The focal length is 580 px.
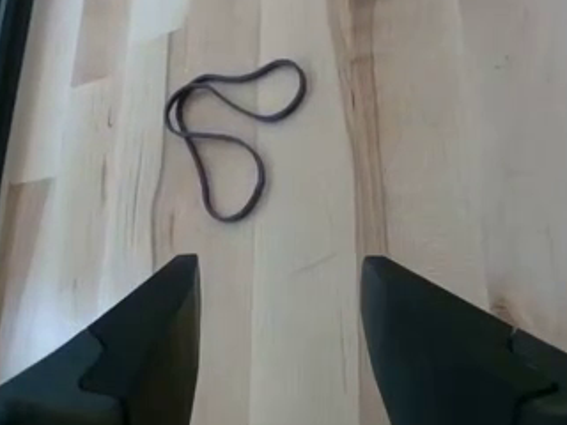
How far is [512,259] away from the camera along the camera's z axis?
0.189 metres

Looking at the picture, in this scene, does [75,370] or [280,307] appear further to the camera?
[280,307]

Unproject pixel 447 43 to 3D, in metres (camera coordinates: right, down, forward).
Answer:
(0.061, -0.064, 0.218)

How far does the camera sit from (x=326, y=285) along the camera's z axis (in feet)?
0.715

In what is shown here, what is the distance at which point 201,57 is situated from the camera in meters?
0.279

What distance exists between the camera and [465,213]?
200mm

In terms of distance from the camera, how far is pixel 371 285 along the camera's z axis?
0.102m

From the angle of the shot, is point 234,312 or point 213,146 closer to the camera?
point 234,312

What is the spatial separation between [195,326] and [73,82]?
0.274 meters

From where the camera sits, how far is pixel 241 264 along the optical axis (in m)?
0.238

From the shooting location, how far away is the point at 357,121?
22.8 centimetres

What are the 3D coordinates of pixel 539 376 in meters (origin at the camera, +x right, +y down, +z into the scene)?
(0.028, 0.018, 0.066)

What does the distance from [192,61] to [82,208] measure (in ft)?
0.315

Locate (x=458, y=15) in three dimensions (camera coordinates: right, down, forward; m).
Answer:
(0.065, -0.074, 0.218)

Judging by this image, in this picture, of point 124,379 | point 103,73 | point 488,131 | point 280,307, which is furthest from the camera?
point 103,73

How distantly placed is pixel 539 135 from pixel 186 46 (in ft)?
0.563

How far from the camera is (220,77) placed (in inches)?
10.58

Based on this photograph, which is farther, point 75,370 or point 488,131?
point 488,131

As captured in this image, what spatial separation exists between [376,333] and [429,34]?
0.157 m

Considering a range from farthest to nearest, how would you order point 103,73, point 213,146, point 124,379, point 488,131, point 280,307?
point 103,73
point 213,146
point 280,307
point 488,131
point 124,379

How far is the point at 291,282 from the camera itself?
22.5cm

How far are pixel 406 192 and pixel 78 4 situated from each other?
250mm
